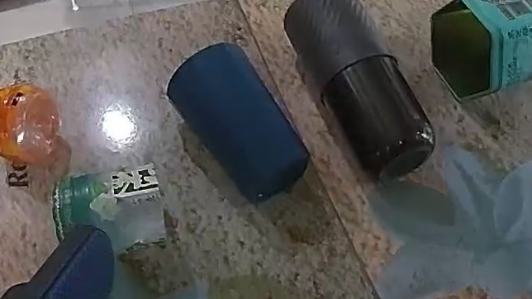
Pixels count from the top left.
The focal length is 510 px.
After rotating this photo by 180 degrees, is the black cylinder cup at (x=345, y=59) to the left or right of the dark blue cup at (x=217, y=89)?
Left.
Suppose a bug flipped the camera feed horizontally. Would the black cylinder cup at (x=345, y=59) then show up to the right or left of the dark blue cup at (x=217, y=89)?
Left.
